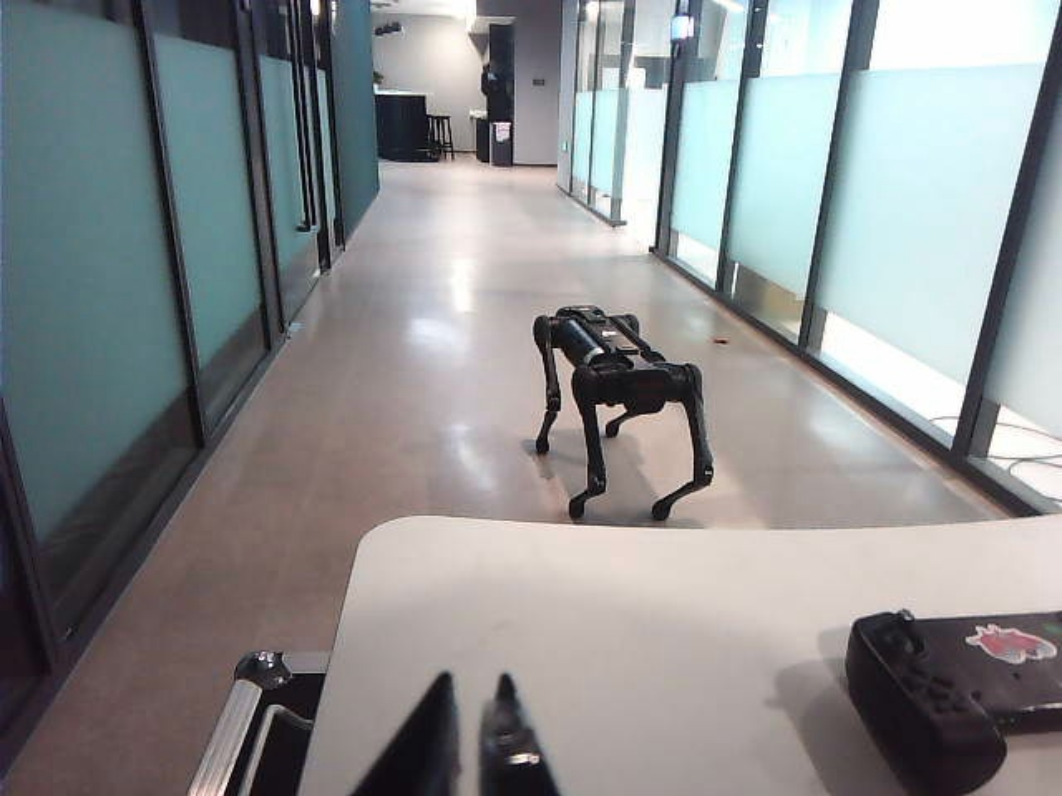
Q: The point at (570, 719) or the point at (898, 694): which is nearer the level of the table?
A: the point at (570, 719)
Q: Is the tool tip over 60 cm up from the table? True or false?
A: false
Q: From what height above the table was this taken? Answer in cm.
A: approx. 32.5 cm
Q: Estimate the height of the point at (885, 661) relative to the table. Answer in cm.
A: approx. 3.8 cm
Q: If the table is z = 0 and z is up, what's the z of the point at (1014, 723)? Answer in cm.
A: approx. 2.1 cm
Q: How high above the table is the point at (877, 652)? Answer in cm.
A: approx. 3.8 cm
